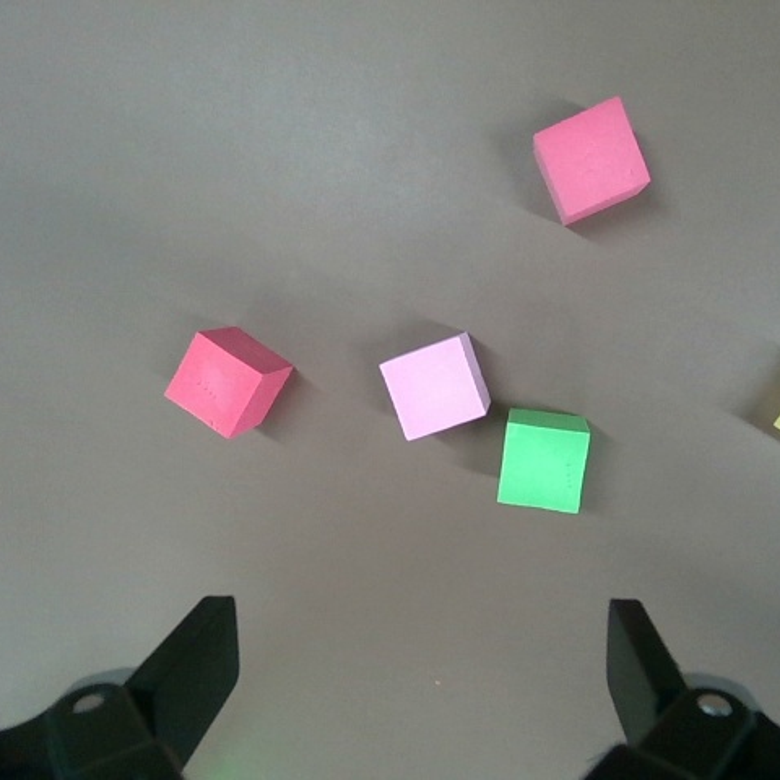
> Which of the block @ column 589, row 155 or the pale pink foam cube @ column 231, row 377 would come nearer the other if slid leftward in the camera's view?
a. the block
b. the pale pink foam cube
a
> In the camera image, which way should you not move to go from the block @ column 589, row 155 toward the pale pink foam cube @ column 231, row 377, right or left?
a. left
b. right
b
> In a coordinate system for this image where y increases upward, would the green foam cube @ column 545, row 442 get a higher y value than the block @ column 589, row 155?
a. no
b. yes
a
> Would it be wrong to say the green foam cube @ column 545, row 442 is in the left half of the picture?
a. no
b. yes
b
